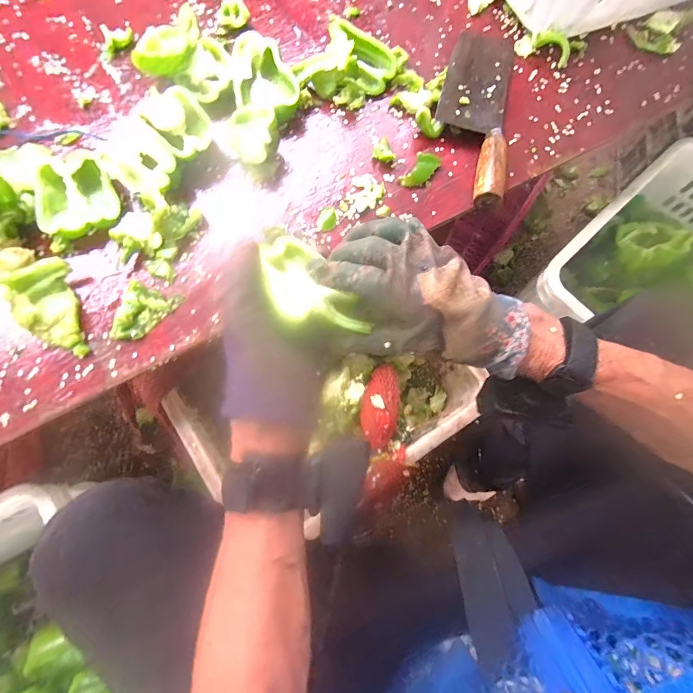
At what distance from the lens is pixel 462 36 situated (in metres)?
0.458

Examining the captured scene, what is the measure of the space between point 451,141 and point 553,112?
135mm

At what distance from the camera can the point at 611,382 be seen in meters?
0.243

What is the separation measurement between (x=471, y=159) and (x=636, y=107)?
224 mm

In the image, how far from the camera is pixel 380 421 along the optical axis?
0.414 m

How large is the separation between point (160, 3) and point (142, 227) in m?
0.374

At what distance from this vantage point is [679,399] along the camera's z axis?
236 mm

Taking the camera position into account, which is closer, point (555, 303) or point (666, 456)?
point (666, 456)

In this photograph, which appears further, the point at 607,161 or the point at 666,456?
the point at 607,161

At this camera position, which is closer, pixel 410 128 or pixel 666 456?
pixel 666 456

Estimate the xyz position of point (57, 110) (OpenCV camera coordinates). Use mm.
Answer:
(-377, -308, 454)

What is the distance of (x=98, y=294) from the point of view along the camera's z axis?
0.393 metres

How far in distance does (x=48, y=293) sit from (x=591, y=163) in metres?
1.039

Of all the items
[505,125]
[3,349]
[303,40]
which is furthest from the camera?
[303,40]

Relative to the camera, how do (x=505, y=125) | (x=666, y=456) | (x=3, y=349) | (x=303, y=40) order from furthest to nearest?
(x=303, y=40) → (x=505, y=125) → (x=3, y=349) → (x=666, y=456)

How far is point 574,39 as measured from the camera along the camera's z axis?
1.463 feet

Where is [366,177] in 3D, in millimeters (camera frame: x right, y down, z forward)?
(24, -201, 414)

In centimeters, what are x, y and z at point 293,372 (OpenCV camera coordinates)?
(-3.9, 1.9, 26.0)

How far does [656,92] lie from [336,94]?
397mm

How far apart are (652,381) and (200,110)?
20.37 inches

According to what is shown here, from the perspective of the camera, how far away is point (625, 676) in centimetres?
15.4

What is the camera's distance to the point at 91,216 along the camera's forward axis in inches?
15.59

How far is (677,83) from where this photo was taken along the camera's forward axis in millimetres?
429
